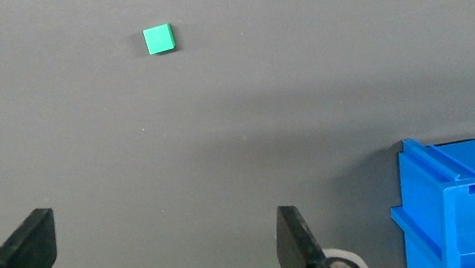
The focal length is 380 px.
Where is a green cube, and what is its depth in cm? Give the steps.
Pixel: (159, 37)
Endpoints: (146, 43), (173, 35)
Apparent size = √((173 - 146)² + (43 - 35)²) = 28 px
True size ≈ 3.9 cm
Depth = focal length × true size / apparent size = 380 × 3.9 / 28 = 52.9 cm
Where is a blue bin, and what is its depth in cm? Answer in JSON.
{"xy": [448, 216], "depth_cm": 46.6}
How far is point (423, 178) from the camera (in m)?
0.529
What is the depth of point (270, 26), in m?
0.561
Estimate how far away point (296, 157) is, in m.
0.606
